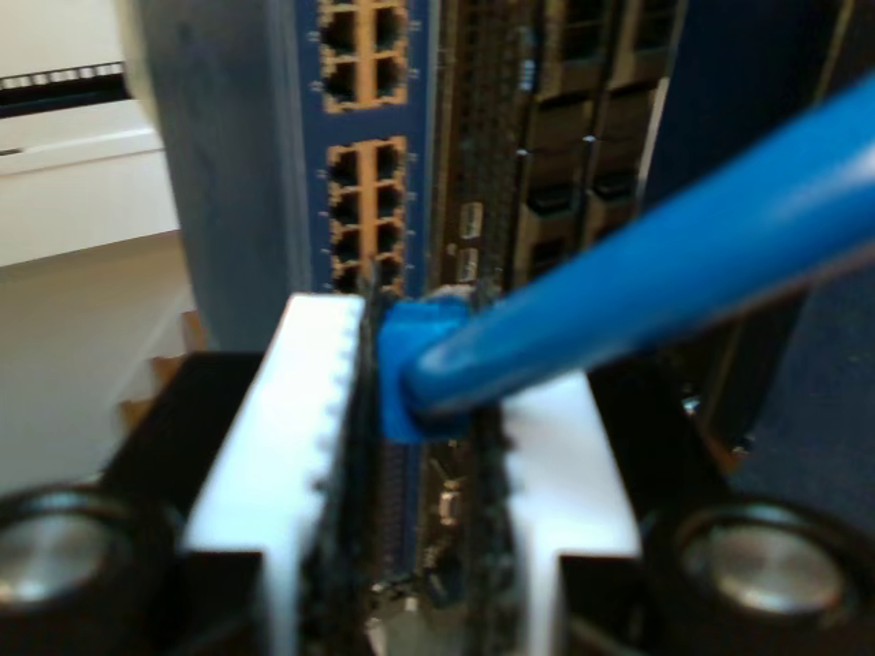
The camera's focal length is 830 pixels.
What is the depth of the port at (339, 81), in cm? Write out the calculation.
Actual size ≈ 1.1 cm
Edge pixels: (339, 63), (339, 101)
Size in the image = 101 − 63 = 38 px
Depth = focal length × actual size ÷ size in the image = 830 × 1.1 ÷ 38 = 24.0 cm
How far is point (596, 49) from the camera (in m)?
0.26
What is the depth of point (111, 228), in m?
2.36
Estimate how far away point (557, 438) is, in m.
0.08
